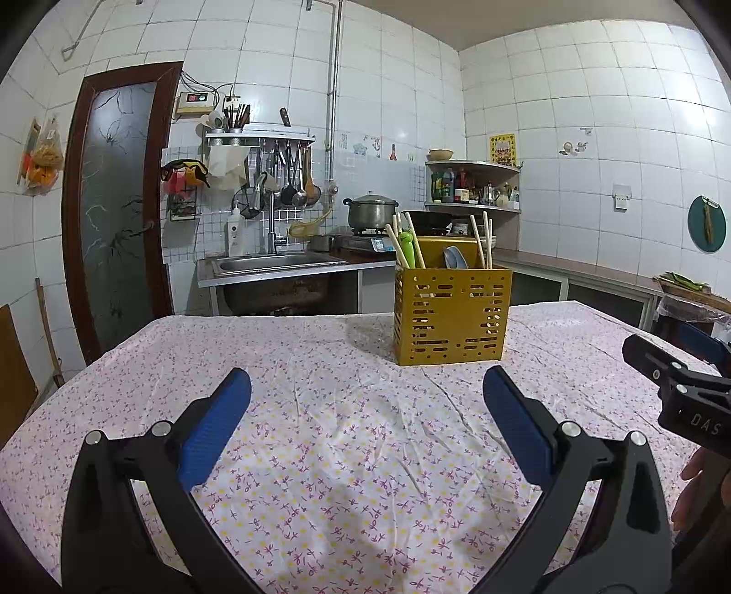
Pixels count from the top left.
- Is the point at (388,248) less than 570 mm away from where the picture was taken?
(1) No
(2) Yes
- (1)
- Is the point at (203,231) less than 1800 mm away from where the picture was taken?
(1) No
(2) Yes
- (2)
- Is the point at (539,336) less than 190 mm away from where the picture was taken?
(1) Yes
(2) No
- (2)
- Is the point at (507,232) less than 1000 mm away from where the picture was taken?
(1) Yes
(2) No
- (2)
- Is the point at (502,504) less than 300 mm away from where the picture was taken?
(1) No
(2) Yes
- (2)
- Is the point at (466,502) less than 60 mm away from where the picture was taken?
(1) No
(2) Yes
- (1)
